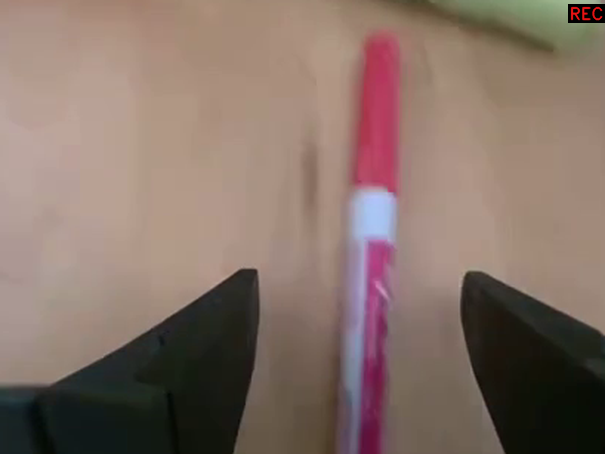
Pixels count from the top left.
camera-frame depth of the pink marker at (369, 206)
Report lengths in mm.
roughly 123 mm
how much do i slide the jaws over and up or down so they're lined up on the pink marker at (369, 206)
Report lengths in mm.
3 mm right; 16 mm up
